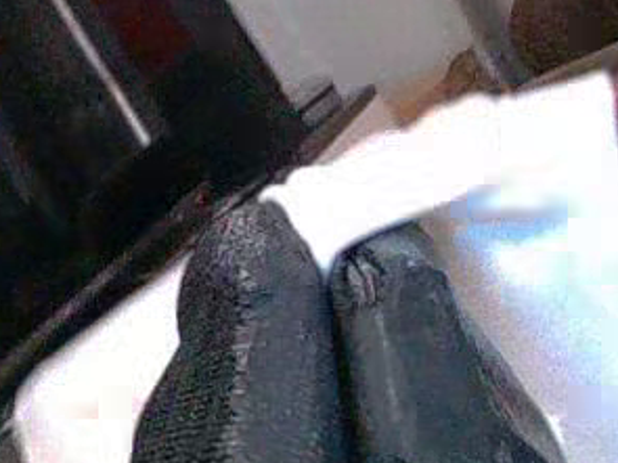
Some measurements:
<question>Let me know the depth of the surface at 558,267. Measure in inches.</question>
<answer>4.1 inches.</answer>
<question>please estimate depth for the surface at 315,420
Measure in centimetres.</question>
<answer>6.6 centimetres.</answer>
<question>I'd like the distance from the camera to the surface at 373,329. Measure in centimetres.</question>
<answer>7.4 centimetres.</answer>
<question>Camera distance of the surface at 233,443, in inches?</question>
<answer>2.5 inches.</answer>
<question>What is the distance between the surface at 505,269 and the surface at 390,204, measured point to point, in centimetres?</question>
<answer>1.9 centimetres.</answer>
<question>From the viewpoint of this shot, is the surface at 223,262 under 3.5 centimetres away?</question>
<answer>No.</answer>
